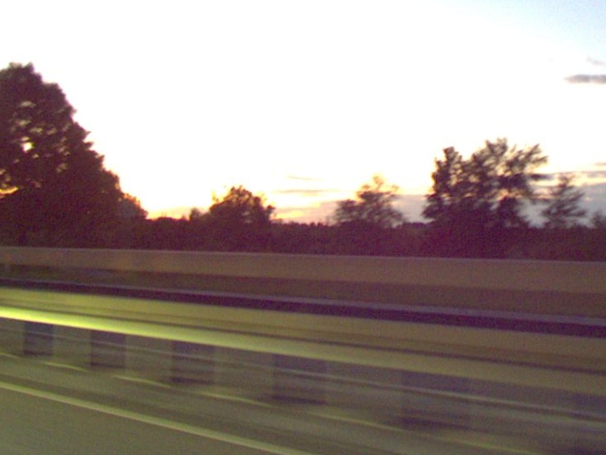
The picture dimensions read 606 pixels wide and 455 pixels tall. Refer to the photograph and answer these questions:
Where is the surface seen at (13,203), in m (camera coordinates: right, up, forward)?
(-16.25, 1.36, 49.74)

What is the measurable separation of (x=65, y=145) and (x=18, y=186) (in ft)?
14.7

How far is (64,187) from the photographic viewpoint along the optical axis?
5003cm

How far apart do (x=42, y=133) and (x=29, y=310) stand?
149 ft

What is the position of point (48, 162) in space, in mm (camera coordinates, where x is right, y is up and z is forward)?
(-14752, 3761, 51286)

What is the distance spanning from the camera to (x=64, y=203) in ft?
162

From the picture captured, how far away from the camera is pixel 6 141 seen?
5058 cm

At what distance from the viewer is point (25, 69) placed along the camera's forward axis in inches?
2084

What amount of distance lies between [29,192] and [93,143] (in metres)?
5.20

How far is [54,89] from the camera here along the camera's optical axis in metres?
53.7

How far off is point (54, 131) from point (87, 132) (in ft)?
15.7

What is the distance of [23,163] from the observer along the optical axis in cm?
4953

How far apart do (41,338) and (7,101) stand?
43233mm

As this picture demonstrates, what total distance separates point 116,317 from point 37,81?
4761 cm

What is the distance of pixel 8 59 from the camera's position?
172ft

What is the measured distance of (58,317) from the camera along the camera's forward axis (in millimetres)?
8537

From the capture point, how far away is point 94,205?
166 feet

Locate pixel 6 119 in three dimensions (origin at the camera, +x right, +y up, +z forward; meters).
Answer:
(-17.23, 6.20, 51.52)

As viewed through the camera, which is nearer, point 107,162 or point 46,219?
point 46,219
